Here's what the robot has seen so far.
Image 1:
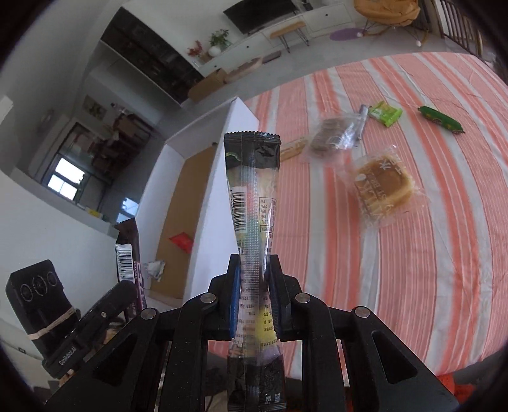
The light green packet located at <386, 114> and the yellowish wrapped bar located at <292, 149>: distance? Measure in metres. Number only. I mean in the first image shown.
0.202
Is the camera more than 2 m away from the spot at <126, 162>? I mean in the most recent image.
Yes
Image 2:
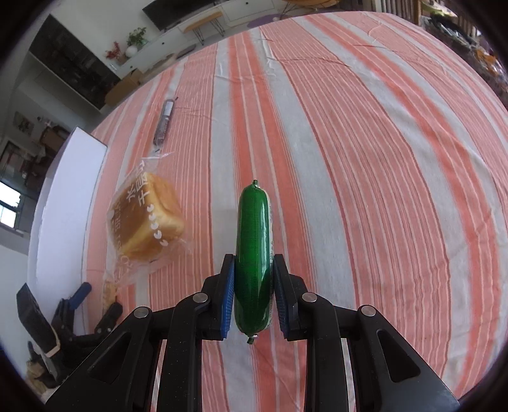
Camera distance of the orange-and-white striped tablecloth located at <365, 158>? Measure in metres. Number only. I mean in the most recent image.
0.140
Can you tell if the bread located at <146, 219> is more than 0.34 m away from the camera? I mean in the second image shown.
No
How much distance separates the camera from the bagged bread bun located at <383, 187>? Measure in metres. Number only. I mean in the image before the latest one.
0.198
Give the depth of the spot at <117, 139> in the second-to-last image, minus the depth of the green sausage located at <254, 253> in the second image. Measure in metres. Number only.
3.147
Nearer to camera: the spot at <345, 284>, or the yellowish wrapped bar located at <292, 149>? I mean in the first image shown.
spot at <345, 284>
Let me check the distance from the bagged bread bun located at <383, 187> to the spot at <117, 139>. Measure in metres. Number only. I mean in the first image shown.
4.513
